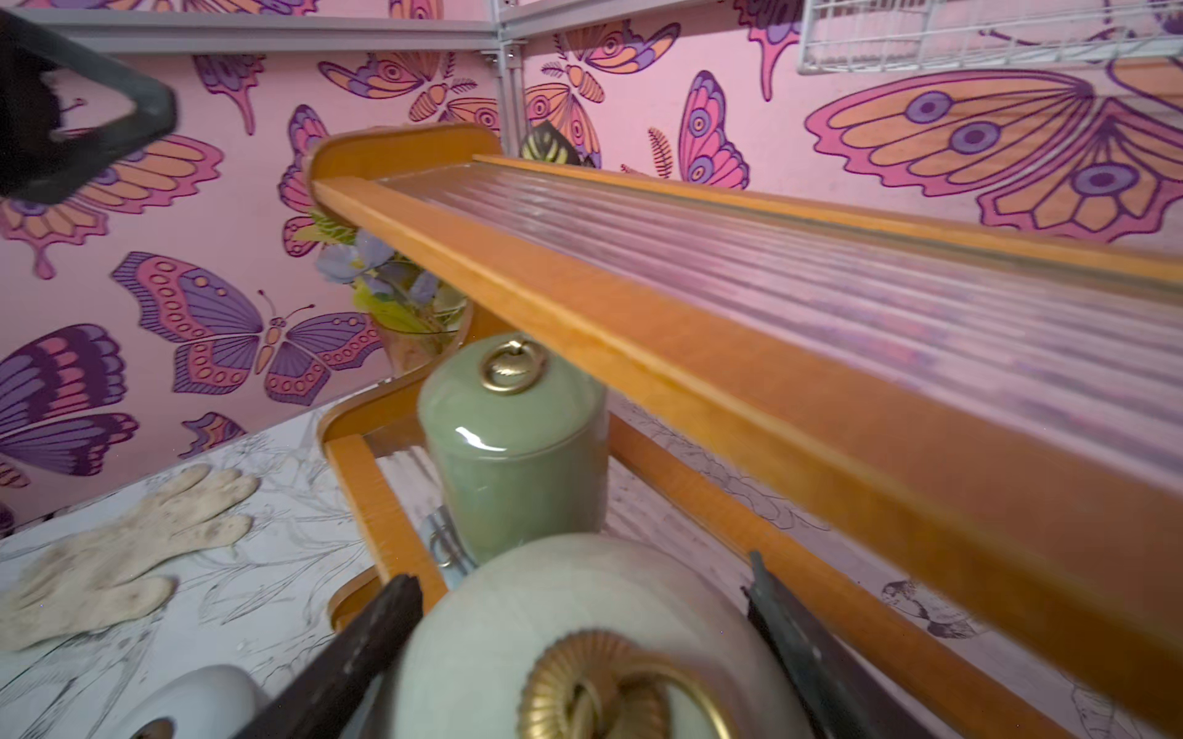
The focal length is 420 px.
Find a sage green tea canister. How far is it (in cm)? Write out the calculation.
Location: (511, 411)
Edges: (435, 464), (606, 417)
Span in the image = √((606 − 435)² + (464 − 417)²) = 177 px
Physical span ≈ 6.7 cm
Depth = focal length × physical span ÷ span in the image = 420 × 6.7 ÷ 177 = 15.9 cm
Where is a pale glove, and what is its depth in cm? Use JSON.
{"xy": [88, 596], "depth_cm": 34.5}
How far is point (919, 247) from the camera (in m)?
0.102
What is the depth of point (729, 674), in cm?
6.8
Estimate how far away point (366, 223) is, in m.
0.153
